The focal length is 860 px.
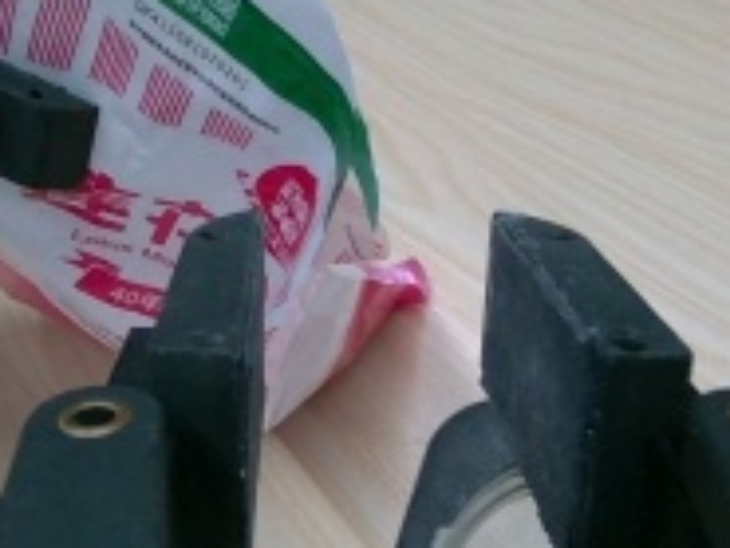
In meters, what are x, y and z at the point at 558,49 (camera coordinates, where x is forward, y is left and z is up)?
(0.417, -0.093, 0.109)

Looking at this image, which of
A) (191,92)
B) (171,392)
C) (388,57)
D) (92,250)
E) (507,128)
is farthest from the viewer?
(388,57)

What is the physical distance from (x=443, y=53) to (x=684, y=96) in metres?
0.114

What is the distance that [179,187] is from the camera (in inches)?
6.99

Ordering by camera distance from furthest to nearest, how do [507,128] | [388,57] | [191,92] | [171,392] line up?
[388,57] → [507,128] → [191,92] → [171,392]

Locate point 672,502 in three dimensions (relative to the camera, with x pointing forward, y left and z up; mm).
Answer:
(77, -26, -20)

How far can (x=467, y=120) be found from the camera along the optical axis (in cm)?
38.3

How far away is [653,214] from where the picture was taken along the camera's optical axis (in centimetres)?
33.1

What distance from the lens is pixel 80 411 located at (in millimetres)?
68

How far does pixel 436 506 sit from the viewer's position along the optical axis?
163 mm

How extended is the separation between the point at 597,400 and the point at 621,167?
294 mm

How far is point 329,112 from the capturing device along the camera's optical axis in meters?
0.162

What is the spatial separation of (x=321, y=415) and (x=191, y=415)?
0.209m

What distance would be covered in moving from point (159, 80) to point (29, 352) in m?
0.181

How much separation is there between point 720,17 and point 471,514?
1.134 feet

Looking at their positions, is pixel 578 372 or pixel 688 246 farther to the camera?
pixel 688 246

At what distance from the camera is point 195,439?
72 millimetres

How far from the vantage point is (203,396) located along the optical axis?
0.233 feet

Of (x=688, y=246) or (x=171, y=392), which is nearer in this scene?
(x=171, y=392)

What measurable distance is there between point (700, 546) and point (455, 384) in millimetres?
209

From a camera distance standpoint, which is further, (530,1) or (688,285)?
(530,1)

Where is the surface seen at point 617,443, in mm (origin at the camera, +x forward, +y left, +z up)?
(77, -22, -15)

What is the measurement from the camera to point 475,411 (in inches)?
6.92
